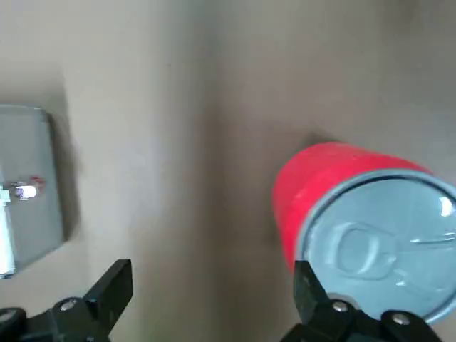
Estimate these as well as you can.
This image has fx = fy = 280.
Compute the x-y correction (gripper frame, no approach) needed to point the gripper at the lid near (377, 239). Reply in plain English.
Go 0.150 m to the right and 0.025 m down.
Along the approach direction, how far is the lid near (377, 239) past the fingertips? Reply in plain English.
Approximately 0.109 m.
